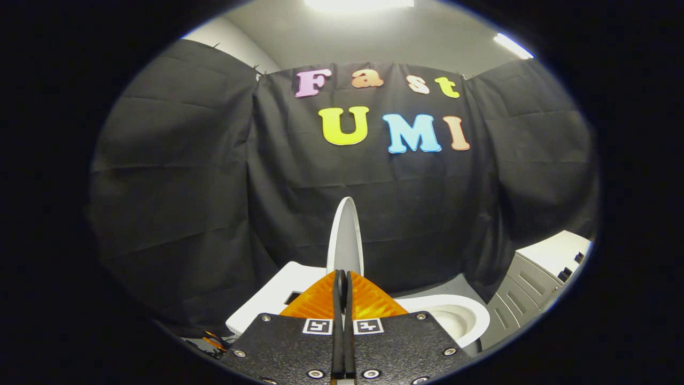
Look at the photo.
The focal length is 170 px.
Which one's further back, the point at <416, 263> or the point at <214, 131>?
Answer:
The point at <416, 263>.
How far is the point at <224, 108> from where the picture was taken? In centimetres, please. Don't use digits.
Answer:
Sixty-eight centimetres.
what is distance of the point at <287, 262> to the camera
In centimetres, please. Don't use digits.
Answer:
Ninety-five centimetres.
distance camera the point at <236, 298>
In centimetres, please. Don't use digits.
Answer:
Sixty centimetres.
